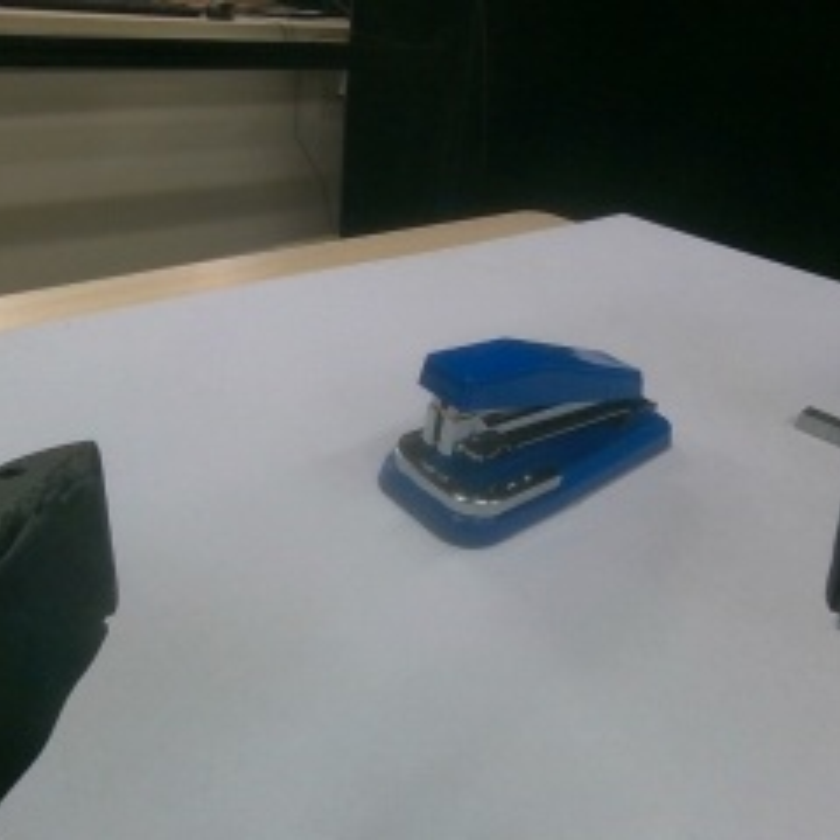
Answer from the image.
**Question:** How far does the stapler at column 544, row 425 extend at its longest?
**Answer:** 10.6 centimetres

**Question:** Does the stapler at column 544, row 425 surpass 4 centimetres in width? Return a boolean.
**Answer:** True

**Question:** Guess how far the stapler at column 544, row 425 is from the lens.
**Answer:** 29.6 centimetres

